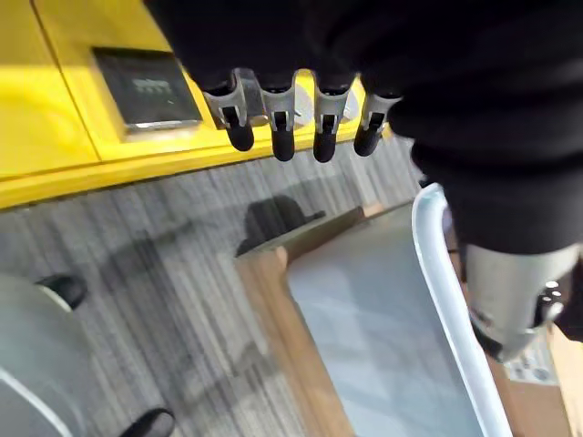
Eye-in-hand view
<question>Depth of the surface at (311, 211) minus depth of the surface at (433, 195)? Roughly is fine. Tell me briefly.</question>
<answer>617 mm, approximately.</answer>
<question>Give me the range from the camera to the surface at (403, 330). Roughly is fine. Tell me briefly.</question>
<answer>Looks like 376 mm.</answer>
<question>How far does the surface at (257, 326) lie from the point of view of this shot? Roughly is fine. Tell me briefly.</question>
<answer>That's 724 mm.</answer>
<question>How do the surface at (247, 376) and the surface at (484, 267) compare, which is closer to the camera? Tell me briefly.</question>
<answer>The surface at (484, 267), it seems.</answer>
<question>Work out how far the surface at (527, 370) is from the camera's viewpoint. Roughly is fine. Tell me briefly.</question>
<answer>Its depth is about 331 mm.</answer>
